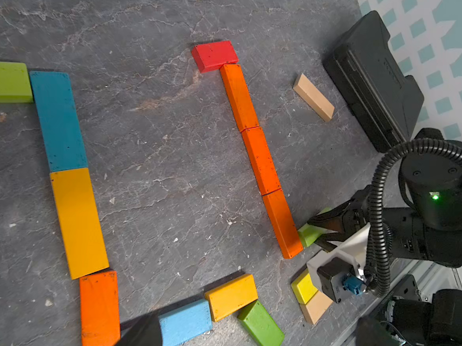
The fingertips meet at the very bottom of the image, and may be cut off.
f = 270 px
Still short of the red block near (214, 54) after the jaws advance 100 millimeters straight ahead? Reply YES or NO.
YES
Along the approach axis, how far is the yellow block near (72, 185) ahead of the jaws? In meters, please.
About 0.150 meters along the axis.
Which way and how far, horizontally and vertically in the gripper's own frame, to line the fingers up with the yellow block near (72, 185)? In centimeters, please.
The gripper should go 16.6 centimeters to the left and 2.3 centimeters down.
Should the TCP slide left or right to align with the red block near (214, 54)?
Confirmed: left.
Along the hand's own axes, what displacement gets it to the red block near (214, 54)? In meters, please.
In the gripper's frame, the offset from the fingertips to the red block near (214, 54) is 0.056 meters to the left, 0.070 meters up and 0.333 meters forward.
